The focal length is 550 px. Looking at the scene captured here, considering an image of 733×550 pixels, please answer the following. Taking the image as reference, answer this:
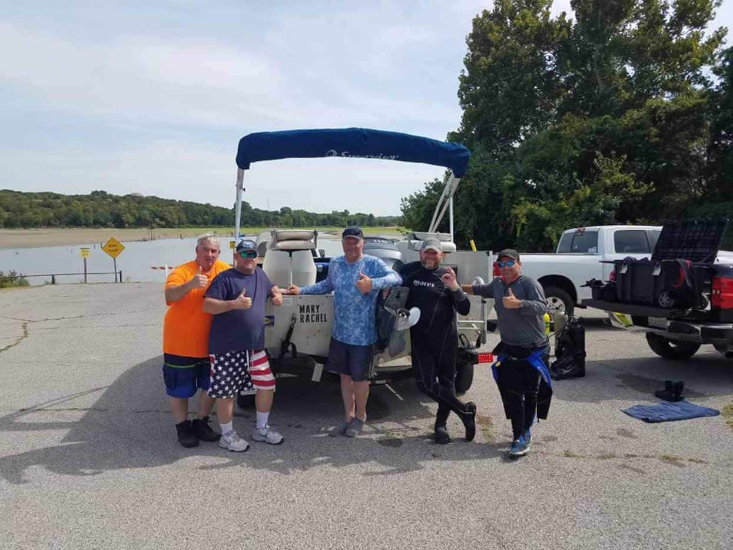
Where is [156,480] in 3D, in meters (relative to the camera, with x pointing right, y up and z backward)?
(-1.49, -1.47, -3.93)

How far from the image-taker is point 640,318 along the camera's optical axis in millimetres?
7016

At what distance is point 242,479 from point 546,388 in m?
2.51

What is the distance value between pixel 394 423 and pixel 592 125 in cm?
1698

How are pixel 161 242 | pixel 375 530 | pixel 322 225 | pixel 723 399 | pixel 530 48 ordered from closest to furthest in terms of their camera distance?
1. pixel 375 530
2. pixel 723 399
3. pixel 322 225
4. pixel 530 48
5. pixel 161 242

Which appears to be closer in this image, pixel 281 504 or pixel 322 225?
pixel 281 504

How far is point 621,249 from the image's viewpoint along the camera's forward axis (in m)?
10.4

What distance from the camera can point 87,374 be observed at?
282 inches

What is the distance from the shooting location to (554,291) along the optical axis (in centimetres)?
1025

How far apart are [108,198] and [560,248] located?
7720 centimetres

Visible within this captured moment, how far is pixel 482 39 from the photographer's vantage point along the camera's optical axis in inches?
941

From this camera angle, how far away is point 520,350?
446 cm

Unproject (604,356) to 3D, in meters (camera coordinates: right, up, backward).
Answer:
(3.54, -1.21, -8.20)

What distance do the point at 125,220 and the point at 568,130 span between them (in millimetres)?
54519

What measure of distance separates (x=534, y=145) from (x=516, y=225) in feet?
10.8

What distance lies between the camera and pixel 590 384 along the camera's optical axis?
6.62 meters

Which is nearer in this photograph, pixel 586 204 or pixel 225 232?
pixel 225 232

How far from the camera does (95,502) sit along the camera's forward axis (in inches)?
141

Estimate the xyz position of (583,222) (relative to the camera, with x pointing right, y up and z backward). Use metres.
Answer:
(6.77, 1.64, -17.17)

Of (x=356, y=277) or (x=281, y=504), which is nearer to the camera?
(x=281, y=504)

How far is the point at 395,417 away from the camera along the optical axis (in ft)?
17.8

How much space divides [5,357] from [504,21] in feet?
74.5

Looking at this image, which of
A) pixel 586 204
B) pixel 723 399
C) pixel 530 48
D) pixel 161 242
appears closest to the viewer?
pixel 723 399
